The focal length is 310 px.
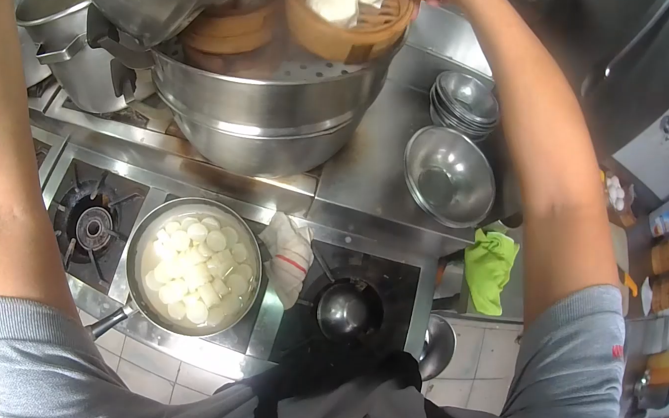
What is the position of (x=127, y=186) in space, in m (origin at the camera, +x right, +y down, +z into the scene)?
(-0.530, -0.048, 0.655)

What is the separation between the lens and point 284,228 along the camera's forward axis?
0.687m

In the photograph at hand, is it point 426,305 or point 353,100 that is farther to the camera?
point 426,305

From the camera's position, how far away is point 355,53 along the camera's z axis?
0.325 meters

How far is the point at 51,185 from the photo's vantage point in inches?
23.53

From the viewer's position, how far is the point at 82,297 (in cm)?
54.5

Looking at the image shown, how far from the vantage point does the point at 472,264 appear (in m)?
0.623

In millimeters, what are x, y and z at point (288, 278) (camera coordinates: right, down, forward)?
(-96, 150, 635)

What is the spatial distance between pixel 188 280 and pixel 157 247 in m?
0.103

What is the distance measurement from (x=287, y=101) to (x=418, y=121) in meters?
0.410

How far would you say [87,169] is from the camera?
2.077ft

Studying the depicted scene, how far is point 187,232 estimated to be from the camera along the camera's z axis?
61.0cm

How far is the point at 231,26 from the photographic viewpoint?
31.4 cm

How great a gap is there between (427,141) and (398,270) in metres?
0.323

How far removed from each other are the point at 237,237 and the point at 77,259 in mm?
462

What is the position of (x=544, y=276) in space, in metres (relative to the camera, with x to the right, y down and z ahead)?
(0.160, 0.054, 0.185)

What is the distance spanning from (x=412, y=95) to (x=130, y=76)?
653 mm

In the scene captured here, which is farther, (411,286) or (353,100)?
(411,286)

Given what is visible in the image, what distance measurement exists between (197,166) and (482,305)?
29.44 inches

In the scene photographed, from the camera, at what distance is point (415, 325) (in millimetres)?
693
